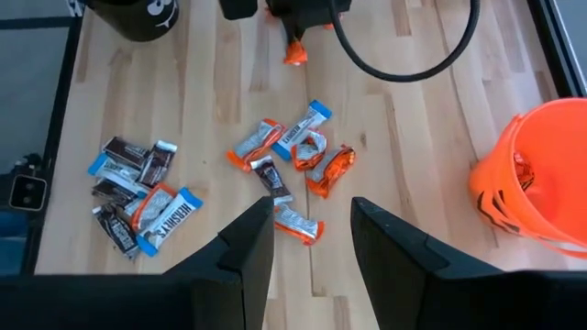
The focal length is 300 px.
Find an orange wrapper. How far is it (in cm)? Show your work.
Location: (337, 161)
Opposite edges: (313, 192), (347, 147)
Apparent size = √((347 - 313)² + (192 - 147)²) = 56 px
Real size ≈ 7.3 cm
Distance from the camera = focal length · real size / apparent size = 300 · 7.3 / 56 = 39.1 cm
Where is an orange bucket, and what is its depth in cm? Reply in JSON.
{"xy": [510, 193], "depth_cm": 28.4}
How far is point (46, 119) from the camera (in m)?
1.383
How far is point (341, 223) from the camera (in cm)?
38.2
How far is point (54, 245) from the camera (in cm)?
39.6
